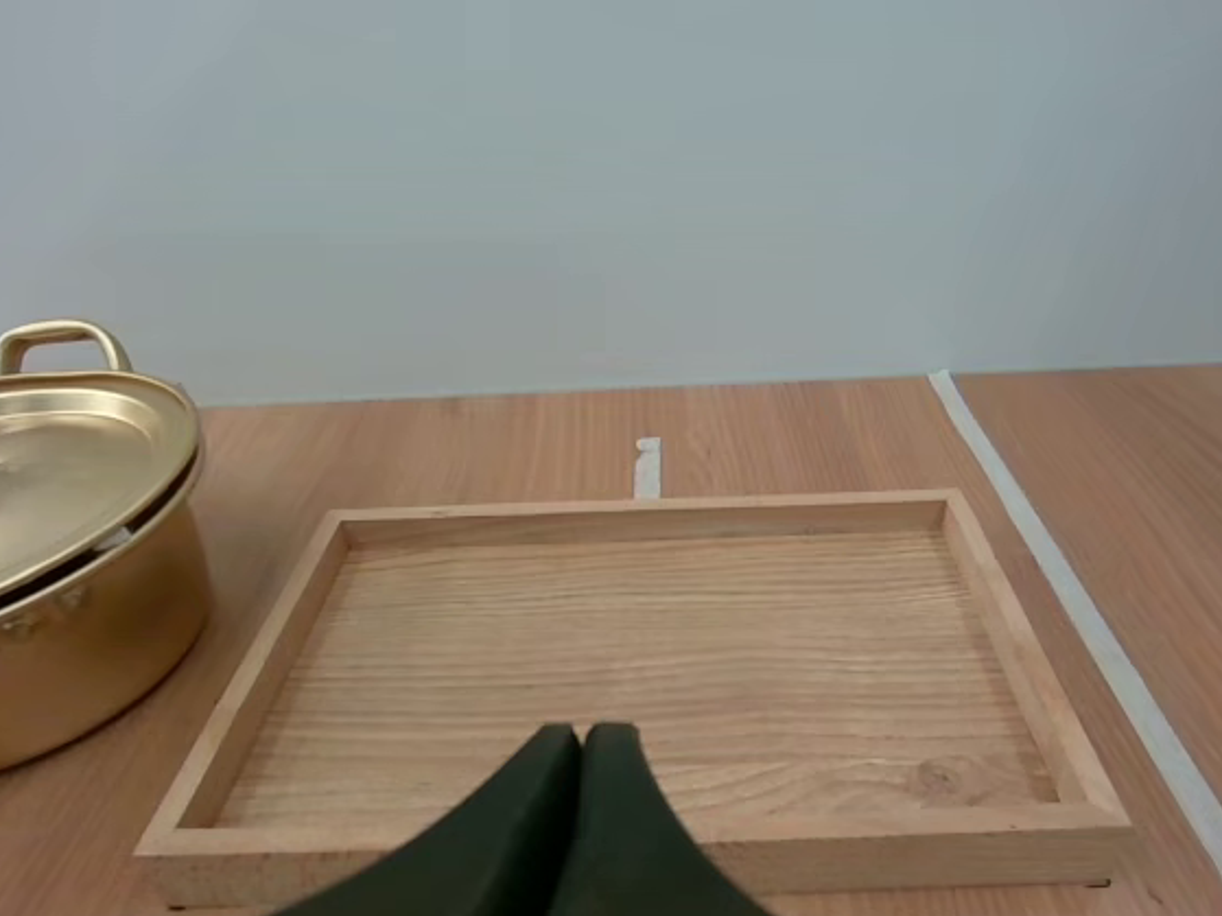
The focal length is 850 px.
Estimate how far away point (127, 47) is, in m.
0.373
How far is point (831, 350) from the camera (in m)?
0.469
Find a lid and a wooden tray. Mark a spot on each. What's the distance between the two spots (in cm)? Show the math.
Lid: pixel (79, 449), depth ≈ 30.1 cm
Wooden tray: pixel (829, 667), depth ≈ 28.7 cm
Difference across the image ≈ 27.7 cm
Depth difference = 30.1 - 28.7 = 1.4 cm
Total distance = sqrt(difference across the image^2 + depth difference^2) = sqrt(27.7^2 + 1.4^2) = 27.7 cm
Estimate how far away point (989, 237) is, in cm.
43.2
